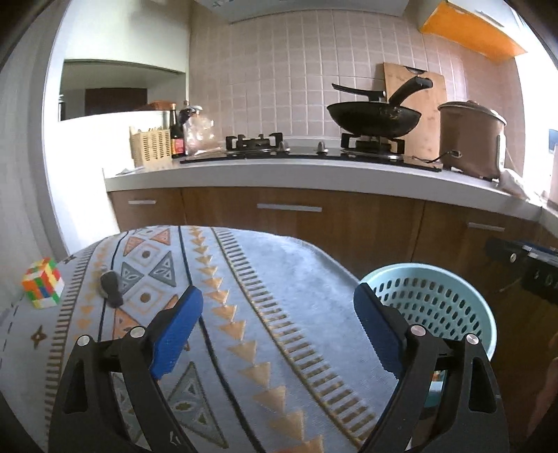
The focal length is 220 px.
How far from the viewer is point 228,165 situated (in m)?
0.447

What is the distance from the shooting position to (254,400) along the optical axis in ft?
0.417

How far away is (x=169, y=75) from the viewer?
83.9 cm

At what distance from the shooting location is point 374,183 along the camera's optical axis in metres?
0.379

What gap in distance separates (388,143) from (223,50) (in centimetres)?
94.3

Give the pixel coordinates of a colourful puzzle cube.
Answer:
(42, 282)

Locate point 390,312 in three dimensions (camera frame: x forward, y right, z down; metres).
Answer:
(0.079, 0.048, 0.035)

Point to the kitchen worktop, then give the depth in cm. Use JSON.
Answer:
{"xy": [314, 174], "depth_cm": 40.7}

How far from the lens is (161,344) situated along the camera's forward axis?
0.064 m

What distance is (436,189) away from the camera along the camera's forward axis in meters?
0.341

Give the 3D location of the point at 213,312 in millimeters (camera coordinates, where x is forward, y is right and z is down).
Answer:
(211, -71, 88)

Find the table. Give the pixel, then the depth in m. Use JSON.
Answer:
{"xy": [279, 279], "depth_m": 0.266}

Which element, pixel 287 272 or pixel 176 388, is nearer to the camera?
pixel 176 388

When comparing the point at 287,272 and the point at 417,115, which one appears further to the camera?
the point at 417,115

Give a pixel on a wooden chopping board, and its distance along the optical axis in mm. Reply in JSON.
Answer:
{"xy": [419, 105], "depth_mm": 661}

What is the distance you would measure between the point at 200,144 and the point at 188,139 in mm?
67

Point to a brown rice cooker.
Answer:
(471,139)

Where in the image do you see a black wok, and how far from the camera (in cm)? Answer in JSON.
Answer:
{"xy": [373, 120], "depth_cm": 48.1}

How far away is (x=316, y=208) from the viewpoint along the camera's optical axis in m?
0.441

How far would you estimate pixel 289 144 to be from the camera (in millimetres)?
941

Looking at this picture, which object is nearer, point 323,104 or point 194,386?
point 194,386

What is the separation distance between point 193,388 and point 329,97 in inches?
40.70

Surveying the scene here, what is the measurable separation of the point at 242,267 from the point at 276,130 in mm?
836
